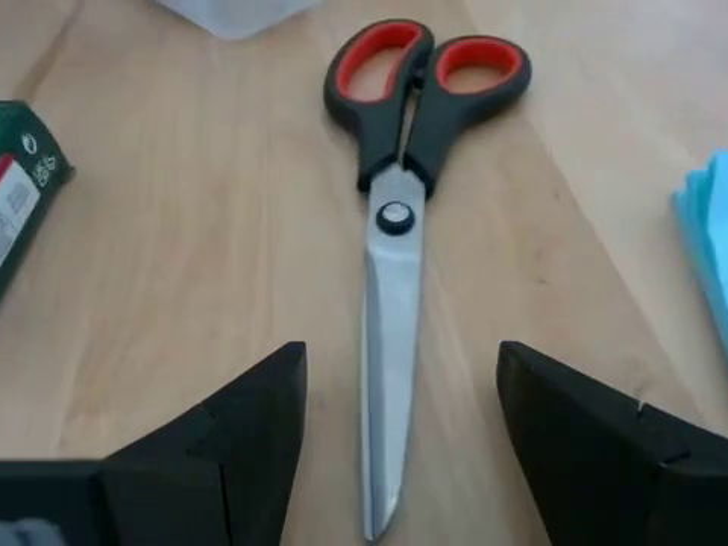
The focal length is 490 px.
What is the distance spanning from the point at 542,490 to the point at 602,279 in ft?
0.218

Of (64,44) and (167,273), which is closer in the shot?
(167,273)

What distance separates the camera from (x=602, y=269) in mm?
134

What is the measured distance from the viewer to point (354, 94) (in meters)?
0.188

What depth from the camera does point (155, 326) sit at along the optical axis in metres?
0.123

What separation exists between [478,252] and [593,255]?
0.105ft

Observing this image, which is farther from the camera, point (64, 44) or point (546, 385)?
point (64, 44)

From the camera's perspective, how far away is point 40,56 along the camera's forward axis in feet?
0.688

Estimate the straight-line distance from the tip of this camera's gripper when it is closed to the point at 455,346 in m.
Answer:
0.017

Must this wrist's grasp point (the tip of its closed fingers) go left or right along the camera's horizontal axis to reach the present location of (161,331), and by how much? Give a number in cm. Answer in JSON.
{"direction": "left", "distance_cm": 5.9}

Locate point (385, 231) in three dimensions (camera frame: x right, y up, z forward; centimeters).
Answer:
(0.6, 1.2, 13.6)

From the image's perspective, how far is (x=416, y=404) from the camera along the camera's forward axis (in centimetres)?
11.0

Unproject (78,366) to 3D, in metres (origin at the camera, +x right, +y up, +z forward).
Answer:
(-0.069, -0.022, 0.116)

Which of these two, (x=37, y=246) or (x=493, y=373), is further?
(x=37, y=246)

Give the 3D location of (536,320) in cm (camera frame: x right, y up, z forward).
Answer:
(4.3, -1.2, 12.4)

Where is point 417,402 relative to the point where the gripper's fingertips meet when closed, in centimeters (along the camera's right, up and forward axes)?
(0.4, -1.0, 0.1)

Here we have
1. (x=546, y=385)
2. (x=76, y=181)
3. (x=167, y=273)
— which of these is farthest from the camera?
(x=76, y=181)

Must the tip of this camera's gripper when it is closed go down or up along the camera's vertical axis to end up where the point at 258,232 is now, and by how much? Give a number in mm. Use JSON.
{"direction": "up", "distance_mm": 31}

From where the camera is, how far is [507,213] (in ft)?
0.485

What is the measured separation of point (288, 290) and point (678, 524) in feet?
0.315

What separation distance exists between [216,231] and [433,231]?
0.209 ft

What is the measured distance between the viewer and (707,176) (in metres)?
0.137

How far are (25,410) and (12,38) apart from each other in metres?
0.198

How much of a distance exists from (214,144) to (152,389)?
92mm

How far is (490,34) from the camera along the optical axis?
0.722 ft

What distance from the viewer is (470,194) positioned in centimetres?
15.3

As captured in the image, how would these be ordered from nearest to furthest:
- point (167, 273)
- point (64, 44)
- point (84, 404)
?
point (84, 404) < point (167, 273) < point (64, 44)
